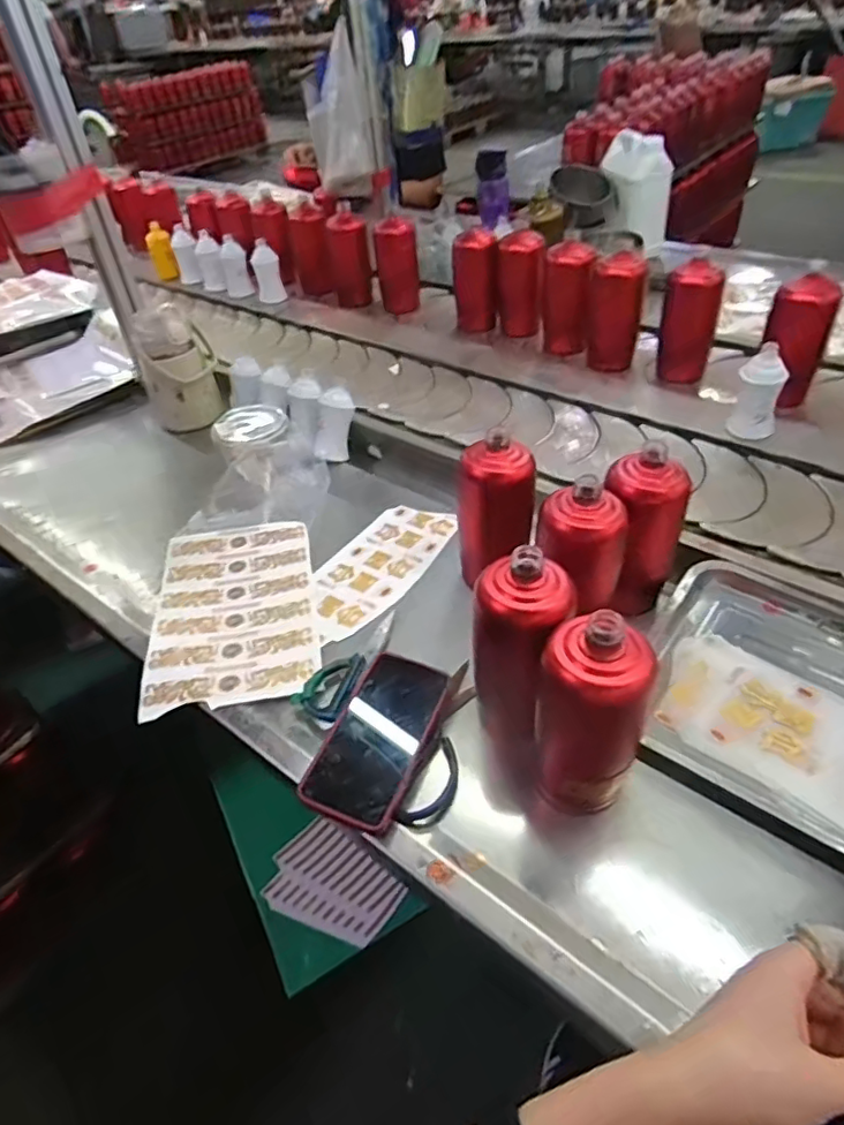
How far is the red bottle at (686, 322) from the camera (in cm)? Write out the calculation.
Opposite edges: (701, 258), (676, 387)
True size ~ 20.5 cm
Size in pixels = sqrt((701 - 676)**2 + (387 - 258)**2) = 131 px
Focal length ~ 640 px
Depth = focal length * true size / size in pixels = 640 * 20.5 / 131 = 100.2 cm
